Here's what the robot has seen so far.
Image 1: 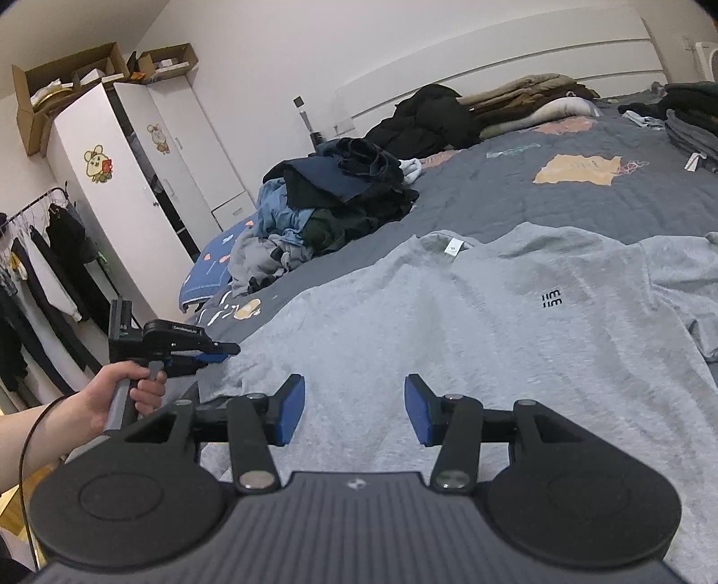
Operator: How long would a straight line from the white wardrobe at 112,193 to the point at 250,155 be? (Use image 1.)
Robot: 107.3 cm
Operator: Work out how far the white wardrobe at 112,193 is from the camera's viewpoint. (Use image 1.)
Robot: 148.3 cm
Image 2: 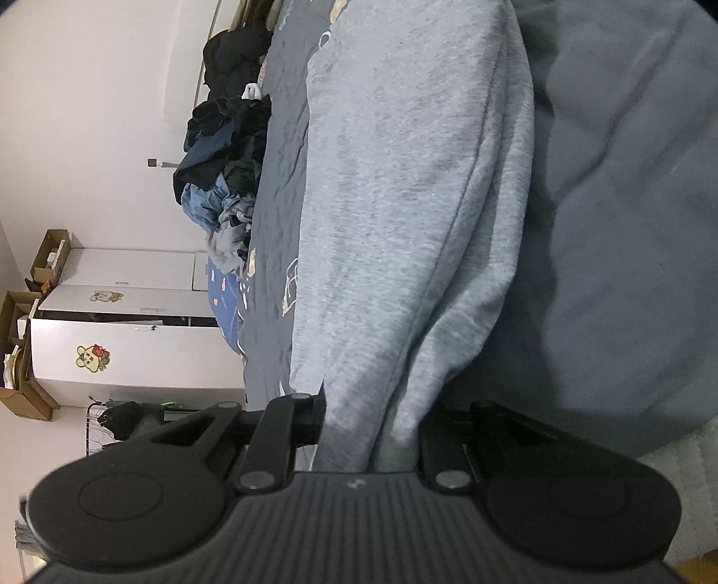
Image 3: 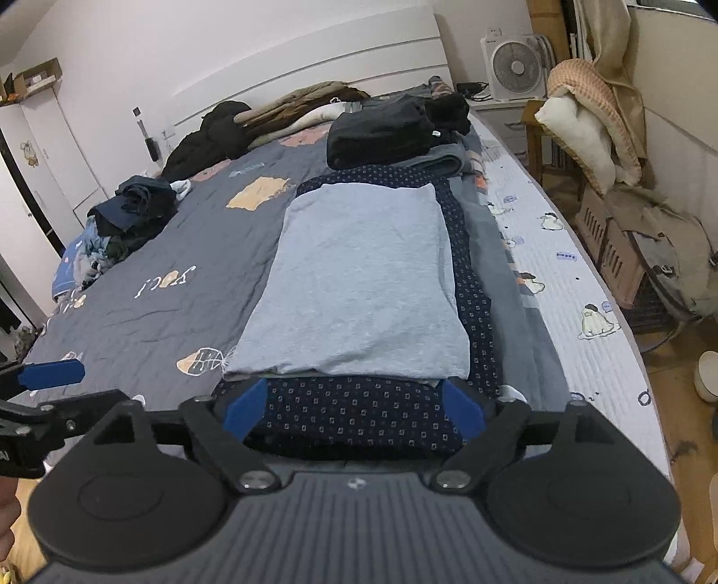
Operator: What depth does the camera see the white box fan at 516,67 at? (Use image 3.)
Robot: 108.5 cm
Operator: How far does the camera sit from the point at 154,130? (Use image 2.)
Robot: 145.3 cm
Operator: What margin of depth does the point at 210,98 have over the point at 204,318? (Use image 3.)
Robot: 95.5 cm
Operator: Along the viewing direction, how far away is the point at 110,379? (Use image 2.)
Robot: 150.1 cm
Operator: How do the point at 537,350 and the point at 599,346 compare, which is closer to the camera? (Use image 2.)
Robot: The point at 599,346
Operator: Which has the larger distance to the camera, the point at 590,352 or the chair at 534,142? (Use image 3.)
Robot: The chair at 534,142
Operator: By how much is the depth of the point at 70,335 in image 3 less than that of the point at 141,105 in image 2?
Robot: 60.7 cm
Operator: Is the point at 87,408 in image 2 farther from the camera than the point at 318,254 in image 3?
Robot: Yes
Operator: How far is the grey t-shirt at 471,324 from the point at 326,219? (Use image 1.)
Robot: 49.7 cm
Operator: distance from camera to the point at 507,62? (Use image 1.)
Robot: 111.8 cm
